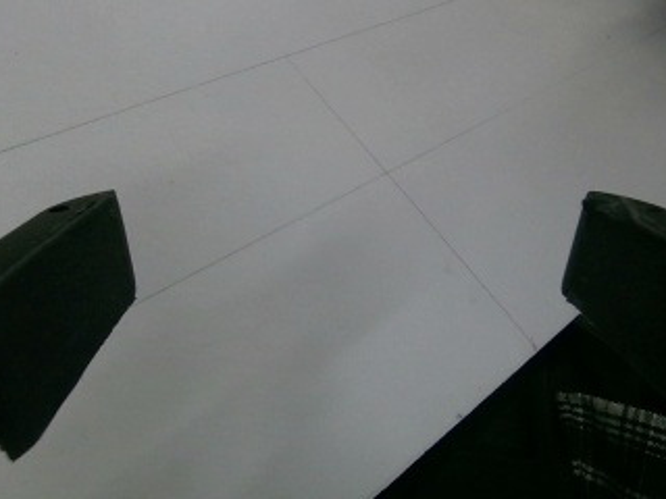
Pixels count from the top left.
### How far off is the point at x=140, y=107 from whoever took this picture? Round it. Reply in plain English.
The depth of the point at x=140, y=107 is 21 centimetres.

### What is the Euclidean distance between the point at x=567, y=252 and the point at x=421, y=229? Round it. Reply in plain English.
Measured in 3D, the distance from the point at x=567, y=252 to the point at x=421, y=229 is 8 centimetres.

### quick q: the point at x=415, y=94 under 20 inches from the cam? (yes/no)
Yes

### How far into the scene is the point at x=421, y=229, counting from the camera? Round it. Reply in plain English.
The point at x=421, y=229 has a depth from the camera of 21 centimetres.

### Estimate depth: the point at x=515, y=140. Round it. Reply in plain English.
The z-distance from the camera to the point at x=515, y=140 is 26 centimetres.

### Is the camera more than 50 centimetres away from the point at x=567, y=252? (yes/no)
No

